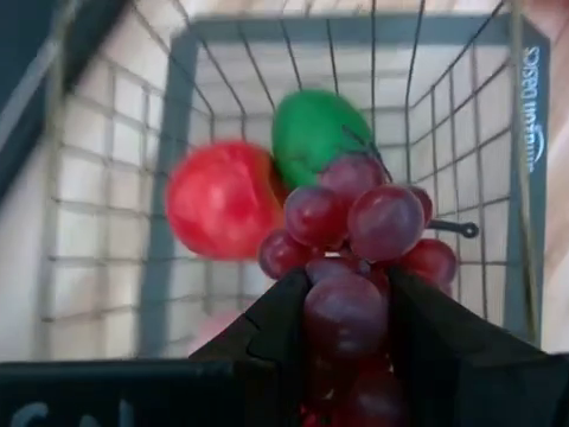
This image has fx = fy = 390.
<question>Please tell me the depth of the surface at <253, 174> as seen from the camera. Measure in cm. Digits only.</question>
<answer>22.7</answer>
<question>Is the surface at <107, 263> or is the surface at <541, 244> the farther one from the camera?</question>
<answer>surface at <107, 263></answer>
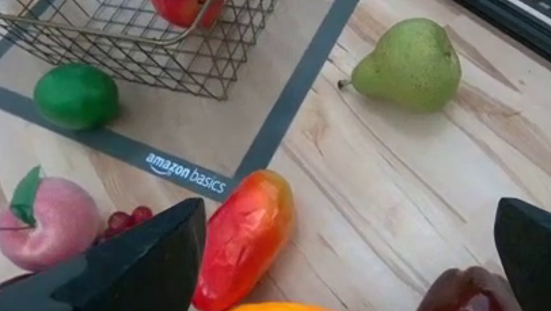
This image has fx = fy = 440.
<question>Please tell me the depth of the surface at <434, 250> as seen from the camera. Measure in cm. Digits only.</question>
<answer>34.1</answer>
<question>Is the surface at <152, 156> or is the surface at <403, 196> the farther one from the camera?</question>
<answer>surface at <152, 156></answer>
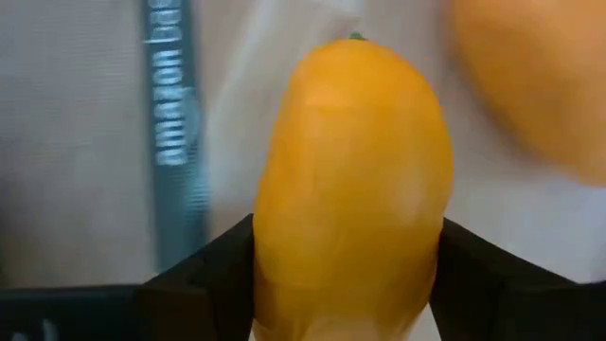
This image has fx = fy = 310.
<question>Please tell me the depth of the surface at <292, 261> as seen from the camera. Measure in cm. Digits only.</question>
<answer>7.4</answer>
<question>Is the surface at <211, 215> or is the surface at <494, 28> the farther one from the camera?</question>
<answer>surface at <211, 215></answer>
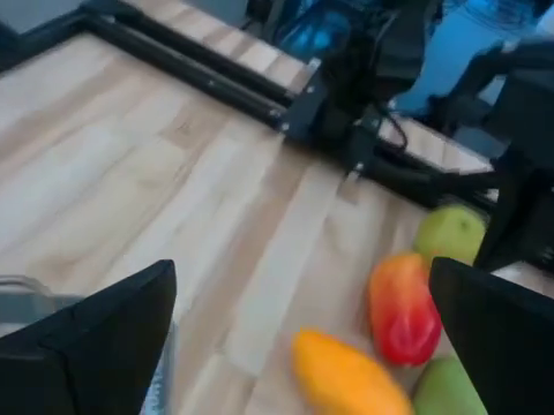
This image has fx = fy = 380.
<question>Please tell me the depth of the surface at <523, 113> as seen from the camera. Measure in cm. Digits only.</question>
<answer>18.9</answer>
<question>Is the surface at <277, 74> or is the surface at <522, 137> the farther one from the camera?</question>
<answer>surface at <277, 74></answer>
